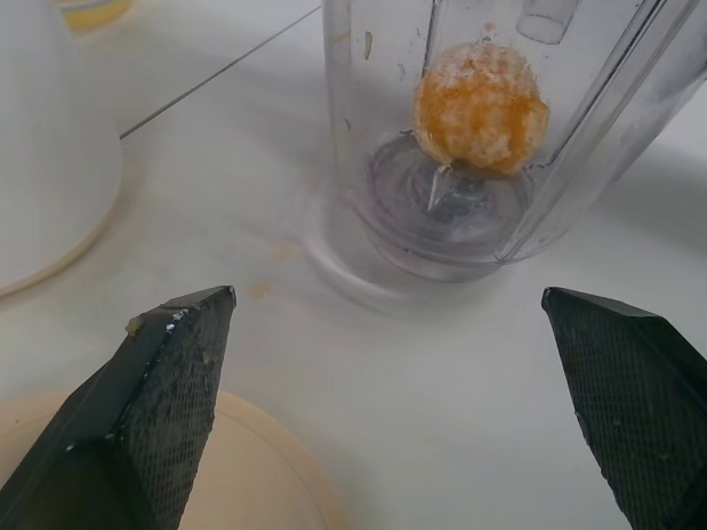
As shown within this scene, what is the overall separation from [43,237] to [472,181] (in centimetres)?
17.8

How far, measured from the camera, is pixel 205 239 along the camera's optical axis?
0.700 feet

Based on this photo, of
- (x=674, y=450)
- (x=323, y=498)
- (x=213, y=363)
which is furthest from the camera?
(x=323, y=498)

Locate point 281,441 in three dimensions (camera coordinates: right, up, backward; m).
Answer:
(-0.024, -0.060, -0.152)

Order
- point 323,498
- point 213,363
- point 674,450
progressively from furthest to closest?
point 323,498 → point 213,363 → point 674,450

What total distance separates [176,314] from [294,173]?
184 millimetres

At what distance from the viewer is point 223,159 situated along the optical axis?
24.9 centimetres

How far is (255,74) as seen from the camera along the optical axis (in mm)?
306

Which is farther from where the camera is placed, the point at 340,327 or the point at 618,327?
the point at 340,327

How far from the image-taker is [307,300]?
0.647 feet

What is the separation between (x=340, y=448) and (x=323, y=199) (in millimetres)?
128

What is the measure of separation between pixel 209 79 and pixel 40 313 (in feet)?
0.618

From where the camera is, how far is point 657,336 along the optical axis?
71mm

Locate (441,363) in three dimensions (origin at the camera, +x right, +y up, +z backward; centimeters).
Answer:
(3.5, -4.0, -18.2)

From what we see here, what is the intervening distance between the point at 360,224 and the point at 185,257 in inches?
3.35

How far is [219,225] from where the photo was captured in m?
0.220

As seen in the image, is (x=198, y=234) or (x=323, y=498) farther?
(x=198, y=234)

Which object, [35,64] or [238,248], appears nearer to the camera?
[35,64]

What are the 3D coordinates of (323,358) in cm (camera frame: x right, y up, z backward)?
(-1.2, -3.7, -18.0)

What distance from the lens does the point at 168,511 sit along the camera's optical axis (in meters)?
0.067

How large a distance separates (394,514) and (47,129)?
183 millimetres

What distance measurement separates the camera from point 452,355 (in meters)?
0.185

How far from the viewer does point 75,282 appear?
191 millimetres
